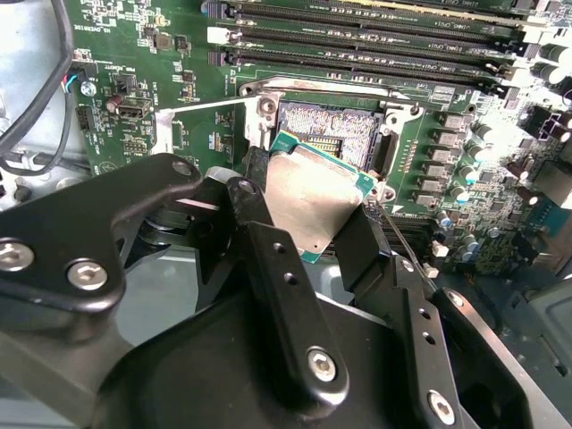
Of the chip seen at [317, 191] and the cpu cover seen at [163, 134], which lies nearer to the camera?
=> The chip.
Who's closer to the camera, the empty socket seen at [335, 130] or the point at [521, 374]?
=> The point at [521, 374].
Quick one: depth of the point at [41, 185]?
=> Approx. 24.6 centimetres.
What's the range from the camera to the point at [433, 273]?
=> Approx. 24.4 centimetres.
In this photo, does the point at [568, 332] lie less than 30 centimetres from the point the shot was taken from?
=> Yes.
